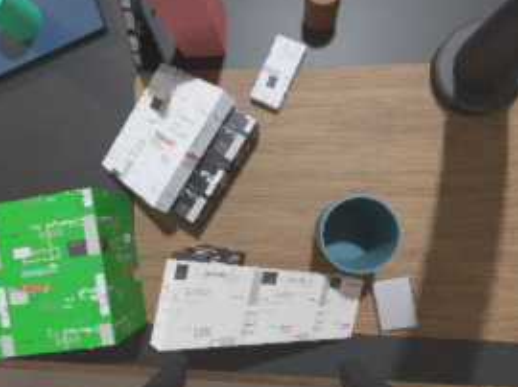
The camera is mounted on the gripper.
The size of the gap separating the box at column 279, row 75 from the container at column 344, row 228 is 0.116 metres.
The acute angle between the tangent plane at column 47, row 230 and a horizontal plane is 0°.
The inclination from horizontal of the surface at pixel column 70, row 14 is 0°.
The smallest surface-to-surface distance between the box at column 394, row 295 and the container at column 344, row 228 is 0.026 metres.
